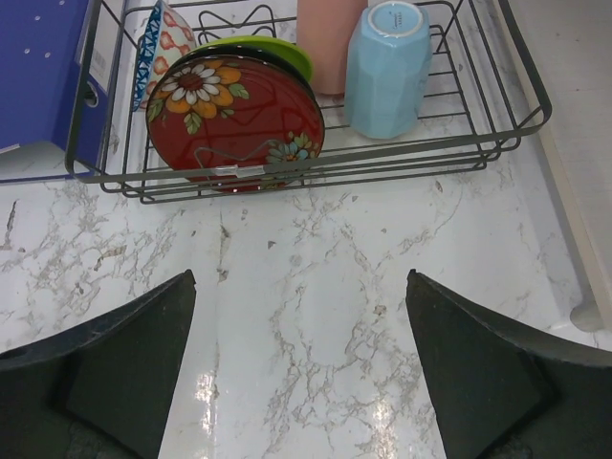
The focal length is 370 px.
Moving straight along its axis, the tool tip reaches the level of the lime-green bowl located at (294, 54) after 0.265 m.
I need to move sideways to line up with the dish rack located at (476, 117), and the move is 0.204 m to the right.
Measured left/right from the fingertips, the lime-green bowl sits 0.006 m to the left.
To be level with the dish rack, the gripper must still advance 0.298 m.
